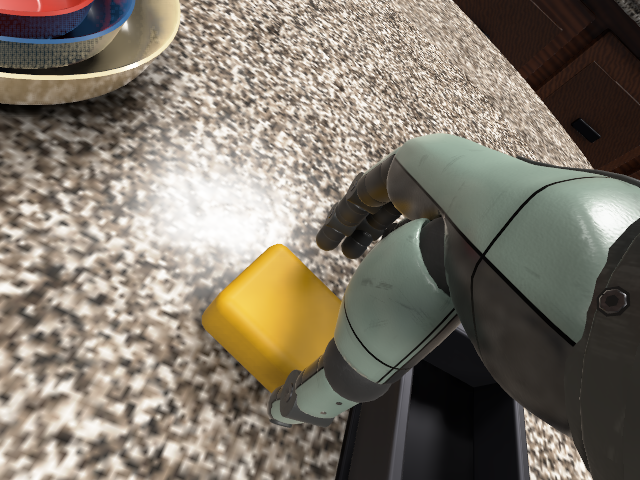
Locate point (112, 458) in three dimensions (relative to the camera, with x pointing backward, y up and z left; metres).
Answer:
(-0.169, -0.101, 0.096)

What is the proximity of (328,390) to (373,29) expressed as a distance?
0.569m

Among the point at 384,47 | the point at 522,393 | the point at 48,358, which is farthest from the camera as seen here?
the point at 384,47

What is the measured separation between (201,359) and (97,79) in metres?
0.165

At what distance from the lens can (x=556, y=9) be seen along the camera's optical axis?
1.479 meters

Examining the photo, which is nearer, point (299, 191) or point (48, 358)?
point (48, 358)

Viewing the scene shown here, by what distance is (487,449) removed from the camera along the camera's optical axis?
0.841ft

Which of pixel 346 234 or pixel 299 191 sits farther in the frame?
pixel 299 191

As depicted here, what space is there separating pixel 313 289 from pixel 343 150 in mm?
196

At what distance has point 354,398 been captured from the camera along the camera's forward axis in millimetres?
107

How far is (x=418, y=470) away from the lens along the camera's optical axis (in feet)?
0.780

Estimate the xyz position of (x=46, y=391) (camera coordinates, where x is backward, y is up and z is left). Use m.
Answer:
(-0.168, -0.070, 0.126)

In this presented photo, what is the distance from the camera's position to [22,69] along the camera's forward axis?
22.7 centimetres

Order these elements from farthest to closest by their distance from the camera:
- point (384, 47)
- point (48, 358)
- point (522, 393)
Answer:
point (384, 47), point (48, 358), point (522, 393)

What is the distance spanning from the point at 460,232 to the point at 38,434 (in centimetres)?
19.5

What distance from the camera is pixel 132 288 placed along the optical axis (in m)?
0.207

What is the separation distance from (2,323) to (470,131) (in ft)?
1.874

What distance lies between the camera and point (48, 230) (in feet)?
0.655

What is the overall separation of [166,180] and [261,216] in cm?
7.1

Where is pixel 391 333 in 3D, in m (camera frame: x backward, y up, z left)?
(-0.092, -0.024, -0.018)

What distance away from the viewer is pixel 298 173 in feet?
1.049

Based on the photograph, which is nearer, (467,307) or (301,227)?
(467,307)

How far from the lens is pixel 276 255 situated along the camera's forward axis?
214 mm
